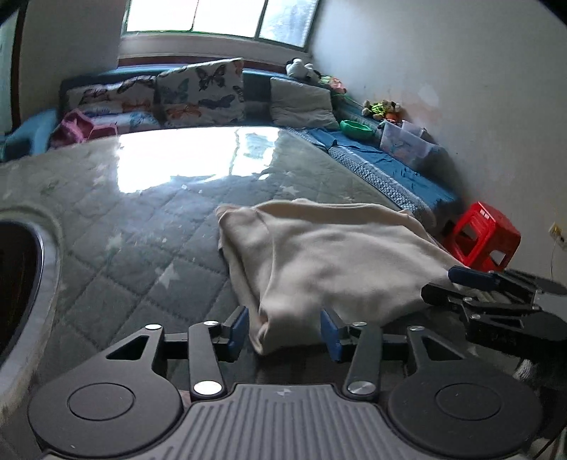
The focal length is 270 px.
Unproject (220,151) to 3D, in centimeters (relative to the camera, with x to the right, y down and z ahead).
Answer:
(-10.7, -16.5, 40.9)

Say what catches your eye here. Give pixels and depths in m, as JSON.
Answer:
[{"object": "red stool", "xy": [482, 234], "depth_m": 1.098}, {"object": "quilted grey cover", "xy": [124, 248], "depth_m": 0.213}, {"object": "cream garment", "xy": [330, 255], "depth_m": 0.238}]

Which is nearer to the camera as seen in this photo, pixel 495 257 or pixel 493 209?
pixel 493 209

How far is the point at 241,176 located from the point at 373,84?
234.0 centimetres

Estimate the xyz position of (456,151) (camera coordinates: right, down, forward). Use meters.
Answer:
(1.302, -0.749, 1.577)

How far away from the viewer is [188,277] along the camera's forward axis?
0.686ft

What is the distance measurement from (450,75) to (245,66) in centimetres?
175.6

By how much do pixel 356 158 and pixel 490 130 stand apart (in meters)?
1.077

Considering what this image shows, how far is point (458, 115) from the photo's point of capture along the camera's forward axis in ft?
4.792

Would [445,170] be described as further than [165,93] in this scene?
Yes

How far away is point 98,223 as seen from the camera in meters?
0.226

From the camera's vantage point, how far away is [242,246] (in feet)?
0.710

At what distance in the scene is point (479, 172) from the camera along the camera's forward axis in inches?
57.54

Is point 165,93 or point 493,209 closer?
point 493,209

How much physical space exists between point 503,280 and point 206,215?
12.56 inches

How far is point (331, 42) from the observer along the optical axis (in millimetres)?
2156

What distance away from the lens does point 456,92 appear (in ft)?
4.567

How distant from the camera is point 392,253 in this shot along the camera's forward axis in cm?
26.2
